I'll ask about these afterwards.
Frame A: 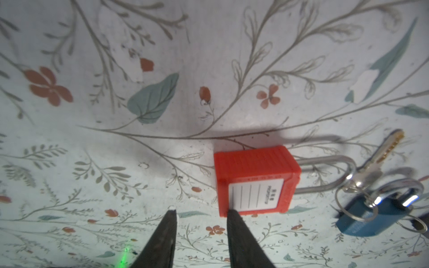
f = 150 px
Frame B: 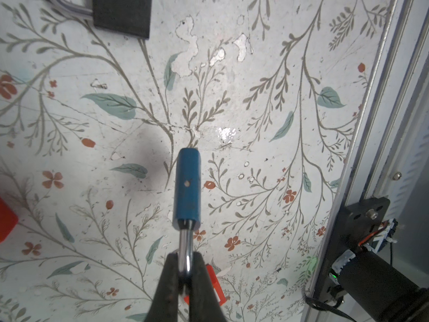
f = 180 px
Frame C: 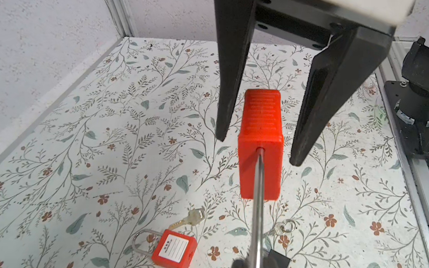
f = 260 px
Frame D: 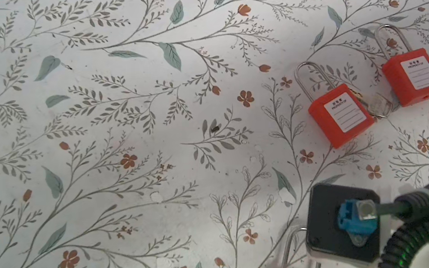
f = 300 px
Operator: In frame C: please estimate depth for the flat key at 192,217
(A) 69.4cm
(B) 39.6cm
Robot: B
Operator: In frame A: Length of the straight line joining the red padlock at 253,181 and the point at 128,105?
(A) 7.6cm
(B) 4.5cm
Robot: A
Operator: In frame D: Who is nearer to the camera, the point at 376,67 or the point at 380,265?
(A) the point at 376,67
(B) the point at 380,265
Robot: B
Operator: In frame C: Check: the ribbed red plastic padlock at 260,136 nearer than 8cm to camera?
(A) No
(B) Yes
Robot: A
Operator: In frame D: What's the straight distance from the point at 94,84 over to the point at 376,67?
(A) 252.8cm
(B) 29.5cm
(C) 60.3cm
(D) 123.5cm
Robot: B
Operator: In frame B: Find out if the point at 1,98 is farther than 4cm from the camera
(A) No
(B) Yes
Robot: B
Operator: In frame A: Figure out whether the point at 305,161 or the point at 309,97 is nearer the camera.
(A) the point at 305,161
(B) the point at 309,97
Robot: B
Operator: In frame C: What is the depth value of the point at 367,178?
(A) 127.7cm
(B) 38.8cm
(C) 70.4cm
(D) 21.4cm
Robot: B
